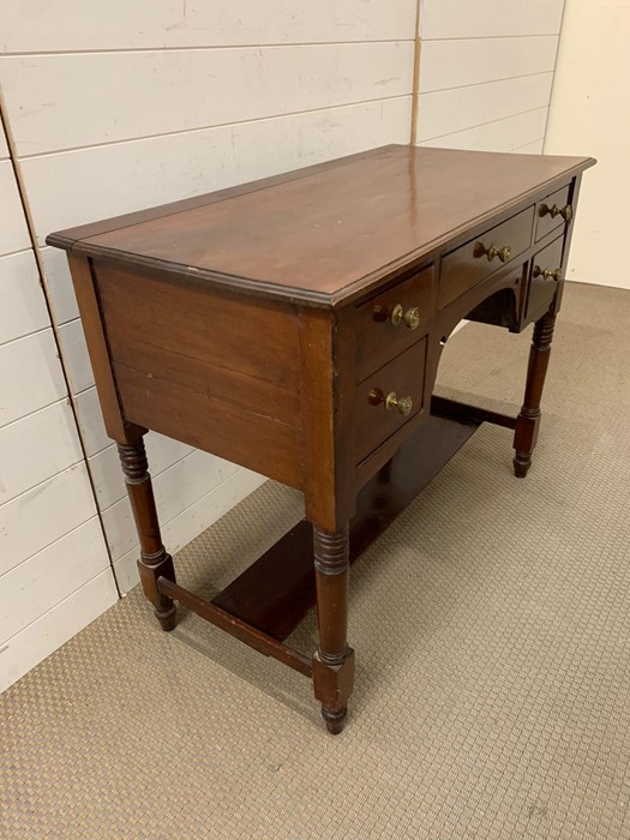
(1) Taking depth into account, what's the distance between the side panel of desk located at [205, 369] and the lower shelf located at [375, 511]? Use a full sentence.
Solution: The Euclidean distance from the side panel of desk located at [205, 369] to the lower shelf located at [375, 511] measures 802 mm.
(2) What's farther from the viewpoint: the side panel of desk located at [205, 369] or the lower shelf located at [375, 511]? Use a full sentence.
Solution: Between the side panel of desk located at [205, 369] and the lower shelf located at [375, 511], the more distant from the lens is the lower shelf.
